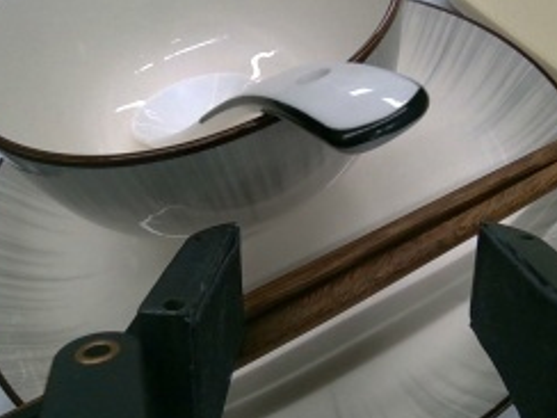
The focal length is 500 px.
I'd like the distance from the camera to the spot at 112,195. Answer in millimetres.
105 mm
How long would a straight line from the bowl located at 167,85 to the plate located at 464,394 be? Answer in millimetres.
134 mm
Find the depth of the chopsticks located at 510,183. Answer in millimetres.
122 mm
From where the camera sits, does the plate located at 464,394 lie nearer than the spot at 439,341? Answer yes or no.
yes
Does the spot at 279,179 or the bowl located at 167,85 sit farther from the camera?
the bowl located at 167,85
The spot at 222,314 — depth? Answer in millimetres.
77 mm
Camera distance of the spot at 311,17? Answer in millimetres.
168 mm
